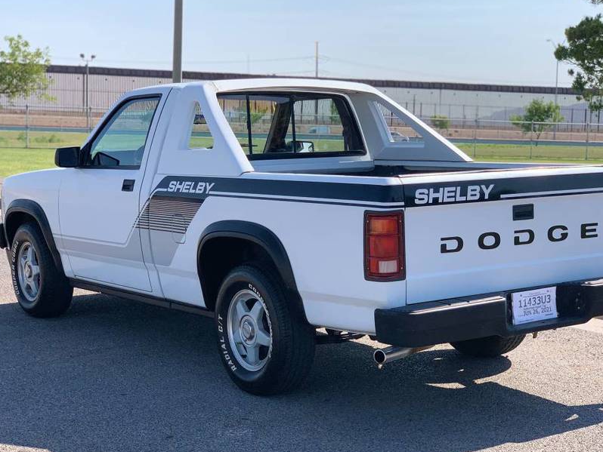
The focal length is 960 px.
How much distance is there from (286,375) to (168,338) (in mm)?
2053

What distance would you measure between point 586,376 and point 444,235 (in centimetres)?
191

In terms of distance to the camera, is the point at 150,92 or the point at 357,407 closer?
the point at 357,407

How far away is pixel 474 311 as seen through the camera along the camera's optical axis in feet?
16.7

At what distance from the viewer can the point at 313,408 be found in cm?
560

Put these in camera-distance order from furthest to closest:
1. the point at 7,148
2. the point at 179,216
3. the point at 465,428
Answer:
the point at 7,148 > the point at 179,216 > the point at 465,428

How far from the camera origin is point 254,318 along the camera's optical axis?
582cm

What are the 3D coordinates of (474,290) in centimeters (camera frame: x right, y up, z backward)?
(95, -36, -526)

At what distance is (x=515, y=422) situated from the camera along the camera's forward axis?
17.5ft

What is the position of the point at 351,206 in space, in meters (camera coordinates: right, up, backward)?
(0.26, 0.10, -4.99)

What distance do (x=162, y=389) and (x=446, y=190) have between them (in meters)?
2.23

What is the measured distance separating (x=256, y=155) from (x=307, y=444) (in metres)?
2.49

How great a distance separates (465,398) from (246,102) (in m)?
2.56

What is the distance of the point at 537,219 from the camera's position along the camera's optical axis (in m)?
5.50

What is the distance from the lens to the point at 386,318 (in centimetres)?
490

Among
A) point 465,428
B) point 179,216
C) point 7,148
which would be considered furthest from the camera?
point 7,148

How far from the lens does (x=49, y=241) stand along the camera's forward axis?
774 cm

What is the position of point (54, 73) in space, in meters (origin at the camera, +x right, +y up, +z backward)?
(-18.88, 11.68, -74.11)

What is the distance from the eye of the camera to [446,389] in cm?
601

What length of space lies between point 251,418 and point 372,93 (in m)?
2.93

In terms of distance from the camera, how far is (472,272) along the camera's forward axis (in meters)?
5.24

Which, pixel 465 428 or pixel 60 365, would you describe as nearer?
pixel 465 428
